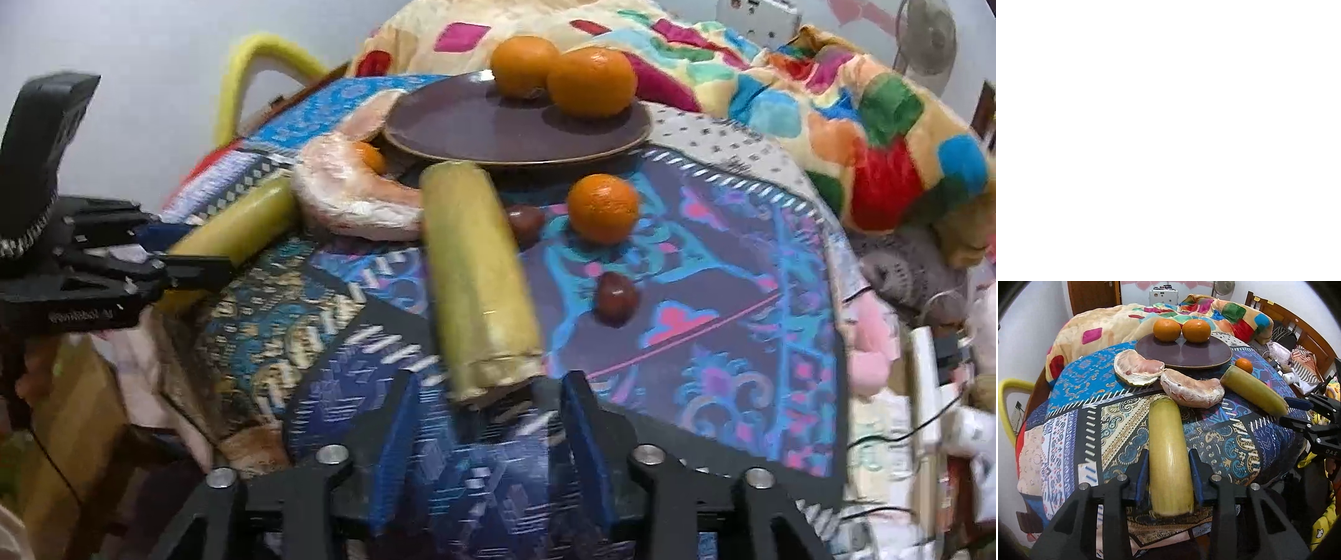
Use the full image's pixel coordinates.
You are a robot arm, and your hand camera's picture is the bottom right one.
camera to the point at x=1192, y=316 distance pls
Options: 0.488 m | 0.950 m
0.488 m
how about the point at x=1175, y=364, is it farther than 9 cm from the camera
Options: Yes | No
Yes
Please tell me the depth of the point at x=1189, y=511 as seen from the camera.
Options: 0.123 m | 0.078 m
0.078 m
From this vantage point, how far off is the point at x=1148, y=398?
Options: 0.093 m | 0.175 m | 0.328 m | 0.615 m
0.175 m
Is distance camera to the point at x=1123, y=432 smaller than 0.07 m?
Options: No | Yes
No
